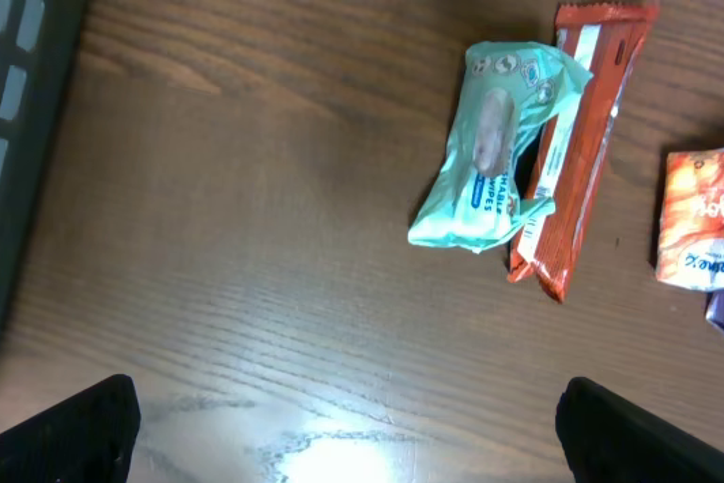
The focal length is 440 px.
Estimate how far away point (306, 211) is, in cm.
26.9
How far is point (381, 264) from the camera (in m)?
0.270
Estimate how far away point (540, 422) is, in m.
0.273
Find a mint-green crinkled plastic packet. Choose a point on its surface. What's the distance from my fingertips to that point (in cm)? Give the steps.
Where the fingertips would meet: at (340, 402), depth ≈ 9.5 cm
Mint-green crinkled plastic packet: at (527, 80), depth ≈ 22.1 cm
Forward = object depth - fingertip depth = 22.1 - 9.5 = 12.6 cm
Right of the fingertips ≈ 9.3 cm
Down from the fingertips ≈ -11.7 cm
Straight-line distance = sqrt(forward^2 + right^2 + down^2) = sqrt(12.6^2 + 9.3^2 + (-11.7)^2) = 19.5 cm
